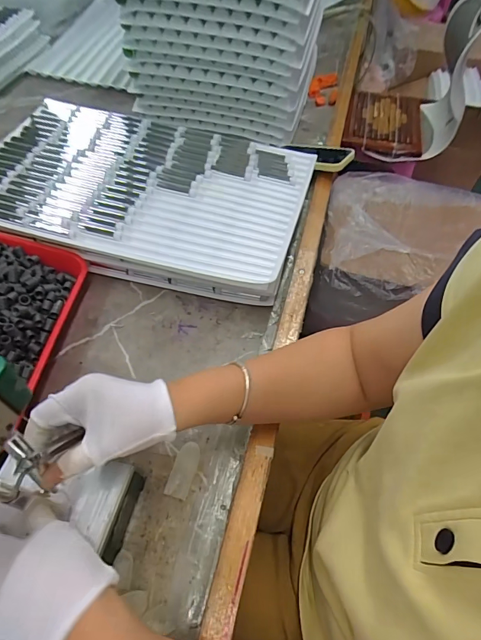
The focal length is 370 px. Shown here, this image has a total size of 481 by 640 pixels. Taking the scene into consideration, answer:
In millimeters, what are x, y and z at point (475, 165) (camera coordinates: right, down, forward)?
(956, -605, 1581)

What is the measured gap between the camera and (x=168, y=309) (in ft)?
1.73

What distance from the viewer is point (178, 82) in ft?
2.42

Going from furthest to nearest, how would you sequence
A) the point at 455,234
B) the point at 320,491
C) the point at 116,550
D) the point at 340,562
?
the point at 455,234 > the point at 320,491 > the point at 116,550 > the point at 340,562

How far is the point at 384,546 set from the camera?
22.3 centimetres

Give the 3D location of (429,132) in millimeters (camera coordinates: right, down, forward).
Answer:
(706, -678, 1469)

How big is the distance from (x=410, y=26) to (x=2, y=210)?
2.22 meters

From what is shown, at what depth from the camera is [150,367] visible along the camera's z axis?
1.520ft

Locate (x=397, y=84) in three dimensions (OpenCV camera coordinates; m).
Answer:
(0.699, -1.018, 1.779)

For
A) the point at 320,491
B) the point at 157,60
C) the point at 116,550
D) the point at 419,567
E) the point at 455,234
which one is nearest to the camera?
the point at 419,567

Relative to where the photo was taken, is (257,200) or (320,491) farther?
(257,200)

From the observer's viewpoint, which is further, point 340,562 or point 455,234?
point 455,234

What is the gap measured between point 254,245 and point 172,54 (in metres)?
0.41

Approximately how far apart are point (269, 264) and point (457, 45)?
1.39 metres

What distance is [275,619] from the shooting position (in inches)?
14.89

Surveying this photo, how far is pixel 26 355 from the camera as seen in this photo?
0.45 meters

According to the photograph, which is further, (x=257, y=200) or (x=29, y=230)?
(x=257, y=200)

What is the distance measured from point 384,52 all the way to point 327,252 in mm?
1332

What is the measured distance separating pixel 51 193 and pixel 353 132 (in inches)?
41.79

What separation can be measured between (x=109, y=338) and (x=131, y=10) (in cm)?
54.2

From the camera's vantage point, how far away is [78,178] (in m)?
0.59

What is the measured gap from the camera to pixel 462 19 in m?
1.28

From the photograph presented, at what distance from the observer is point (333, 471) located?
0.44m
